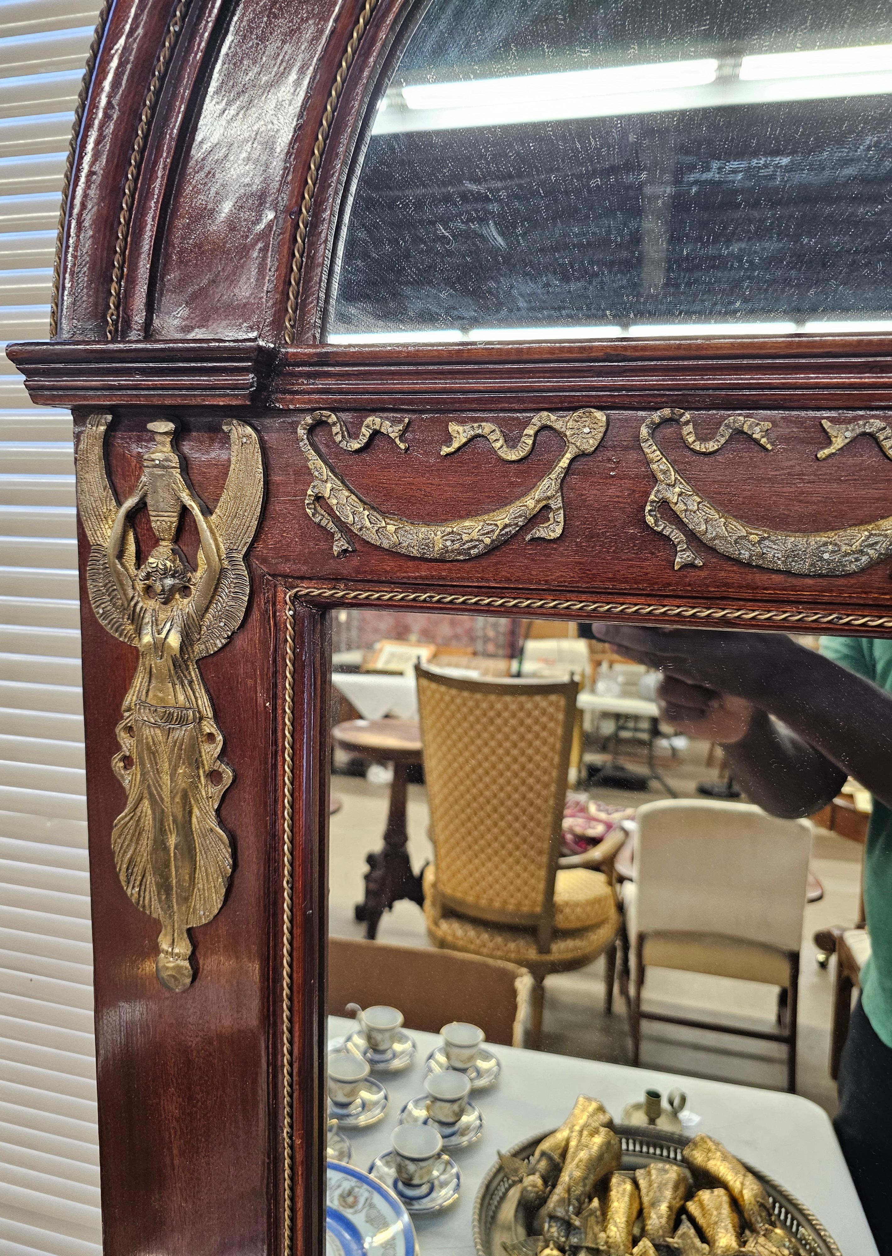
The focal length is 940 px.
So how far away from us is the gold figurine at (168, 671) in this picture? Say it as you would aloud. Fifty centimetres
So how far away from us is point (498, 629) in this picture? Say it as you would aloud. Forty-eight centimetres
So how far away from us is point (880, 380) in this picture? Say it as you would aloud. Forty centimetres
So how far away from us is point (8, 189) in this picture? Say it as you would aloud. Fifty-seven centimetres
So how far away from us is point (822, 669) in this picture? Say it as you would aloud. Forty-four centimetres
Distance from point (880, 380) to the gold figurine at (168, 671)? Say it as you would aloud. Thirty-seven centimetres
